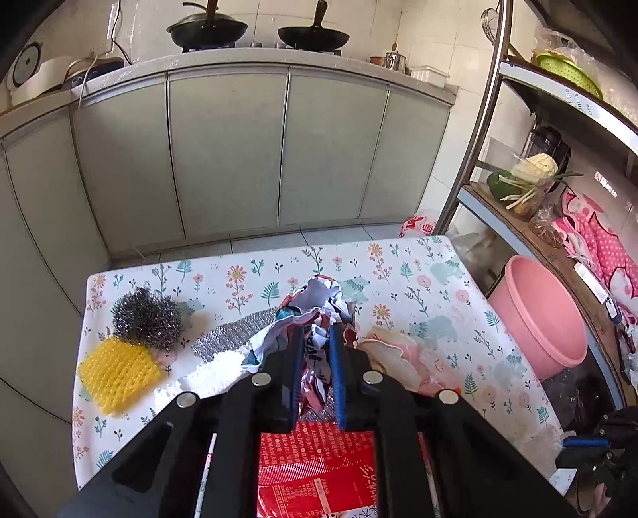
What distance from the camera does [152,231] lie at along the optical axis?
2.655 feet

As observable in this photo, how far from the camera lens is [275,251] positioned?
0.284 meters

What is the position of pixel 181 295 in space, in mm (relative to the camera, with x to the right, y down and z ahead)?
(-143, 25, 231)

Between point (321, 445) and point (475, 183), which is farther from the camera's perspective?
point (475, 183)

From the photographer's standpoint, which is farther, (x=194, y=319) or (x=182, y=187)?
(x=182, y=187)

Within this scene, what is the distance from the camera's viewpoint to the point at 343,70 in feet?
2.062

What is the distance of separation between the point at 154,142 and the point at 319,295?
0.814 metres

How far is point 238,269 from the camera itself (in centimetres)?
26.0

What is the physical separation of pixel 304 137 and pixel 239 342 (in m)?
0.801

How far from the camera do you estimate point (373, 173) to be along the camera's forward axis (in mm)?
1000

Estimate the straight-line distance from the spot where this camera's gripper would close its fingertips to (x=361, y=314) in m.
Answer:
0.129

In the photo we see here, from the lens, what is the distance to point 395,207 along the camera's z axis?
1.197 metres

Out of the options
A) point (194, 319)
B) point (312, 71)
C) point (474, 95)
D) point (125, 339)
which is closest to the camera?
point (125, 339)

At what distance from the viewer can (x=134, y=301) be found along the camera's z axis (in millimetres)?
166

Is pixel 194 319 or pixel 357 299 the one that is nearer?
pixel 194 319

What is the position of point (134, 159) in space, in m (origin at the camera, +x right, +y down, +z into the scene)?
(-0.612, -0.375, 0.593)

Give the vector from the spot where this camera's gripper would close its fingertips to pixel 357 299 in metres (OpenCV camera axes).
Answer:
(0.044, -0.004, 0.133)

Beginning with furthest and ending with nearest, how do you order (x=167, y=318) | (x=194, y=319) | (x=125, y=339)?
(x=194, y=319), (x=167, y=318), (x=125, y=339)

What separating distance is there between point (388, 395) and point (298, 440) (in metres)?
0.087

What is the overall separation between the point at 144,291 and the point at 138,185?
741 mm

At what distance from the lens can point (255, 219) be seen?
3.180 ft

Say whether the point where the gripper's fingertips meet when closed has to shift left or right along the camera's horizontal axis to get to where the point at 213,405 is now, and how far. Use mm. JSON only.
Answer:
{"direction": "left", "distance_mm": 35}

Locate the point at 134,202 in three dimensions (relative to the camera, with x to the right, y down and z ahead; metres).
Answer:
(-0.668, -0.251, 0.694)

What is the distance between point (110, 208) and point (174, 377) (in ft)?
2.868

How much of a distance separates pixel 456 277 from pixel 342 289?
0.173 m

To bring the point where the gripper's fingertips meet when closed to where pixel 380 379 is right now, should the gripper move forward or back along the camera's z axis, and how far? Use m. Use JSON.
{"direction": "back", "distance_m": 0.053}

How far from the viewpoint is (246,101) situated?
62.7 cm
